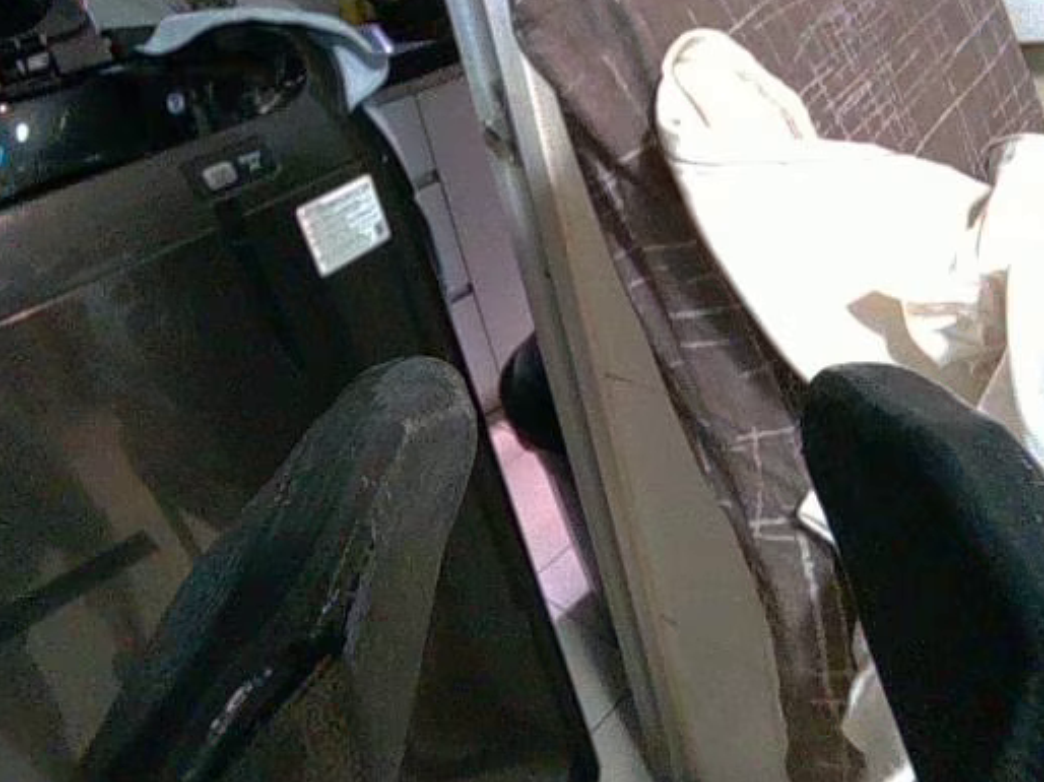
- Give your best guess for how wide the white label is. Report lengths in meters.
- 0.056 m.
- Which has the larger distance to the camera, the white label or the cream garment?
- The white label.
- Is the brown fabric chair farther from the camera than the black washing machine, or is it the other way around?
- The black washing machine.
